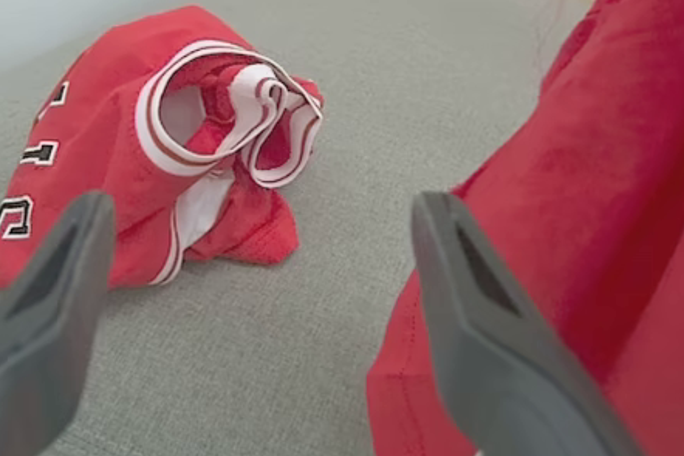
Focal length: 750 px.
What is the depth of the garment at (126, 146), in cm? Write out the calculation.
Physical size ≈ 15.4 cm
Edges: (23, 148), (313, 144)
Apparent size = √((313 - 23)² + (148 - 144)²) = 290 px
Distance = focal length · physical size / apparent size = 750 · 15.4 / 290 = 39.8 cm
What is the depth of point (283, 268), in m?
0.424
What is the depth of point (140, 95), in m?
0.362
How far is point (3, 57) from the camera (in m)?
0.809
